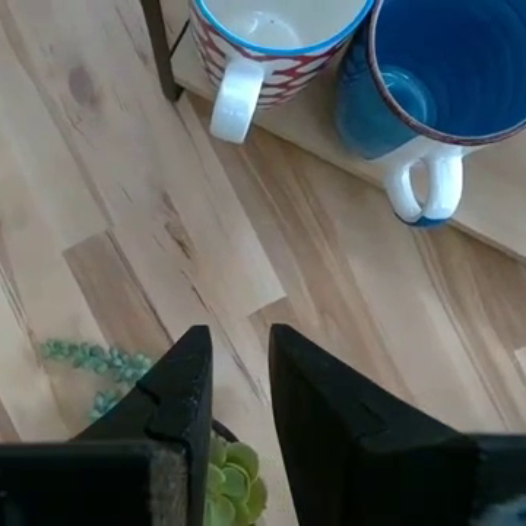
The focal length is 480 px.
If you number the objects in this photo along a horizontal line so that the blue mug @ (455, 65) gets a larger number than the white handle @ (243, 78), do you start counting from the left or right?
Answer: left
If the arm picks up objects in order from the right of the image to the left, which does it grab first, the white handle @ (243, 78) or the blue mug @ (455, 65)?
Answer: the blue mug
